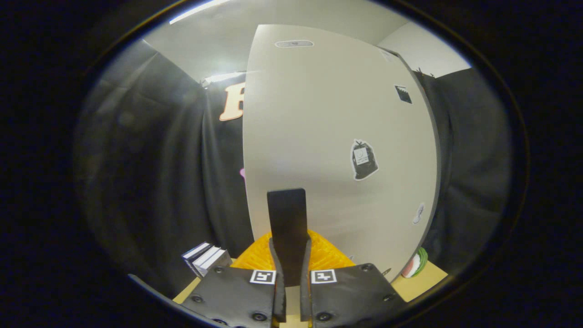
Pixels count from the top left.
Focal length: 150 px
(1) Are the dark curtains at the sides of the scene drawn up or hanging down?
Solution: Hanging down.
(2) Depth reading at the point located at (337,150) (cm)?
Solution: About 17.5 centimetres from the camera.
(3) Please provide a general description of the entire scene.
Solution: A wide fisheye view shows a black gripper with square printed markers facing a large, plain grey panel that bears a few stickers. Dark curtains hang on both sides, and a pale letter-shaped decoration is visible on the left. Some book-like items lie at the lower left, and a round red, white and green object is partly visible at the lower right.
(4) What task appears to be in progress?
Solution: The gripper appears to be positioned in front of a large grey panel, possibly to manipulate it, although the exact task is unclear.
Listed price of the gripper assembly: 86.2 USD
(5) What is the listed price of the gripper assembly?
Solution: 86.2 USD
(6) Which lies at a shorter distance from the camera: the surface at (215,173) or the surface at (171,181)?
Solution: The surface at (171,181) sits closer.
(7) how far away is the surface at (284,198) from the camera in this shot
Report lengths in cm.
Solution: 12.5 centimetres.
